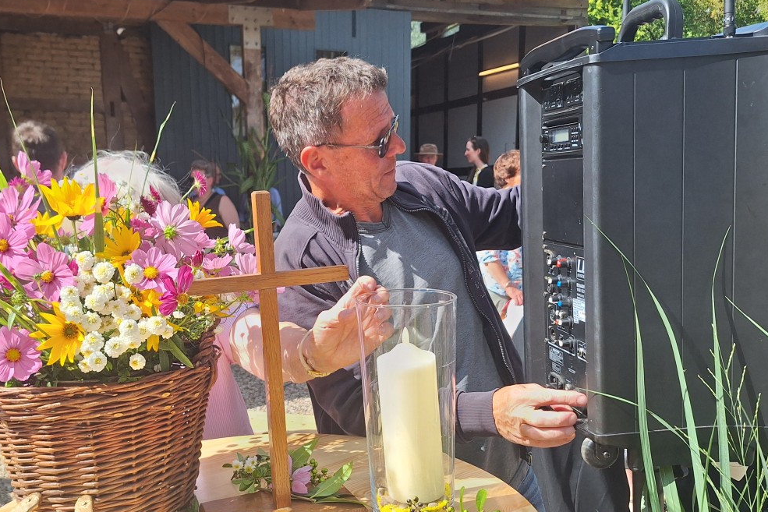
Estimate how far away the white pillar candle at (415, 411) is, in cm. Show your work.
Opposite edges: (404, 339), (417, 499)
Physical size ≈ 21.6 cm
Size in pixels = √((417 - 404)² + (499 - 339)²) = 161 px
Focal length ≈ 760 px
Distance from the camera = focal length × physical size / size in pixels = 760 × 21.6 / 161 = 102.0 cm
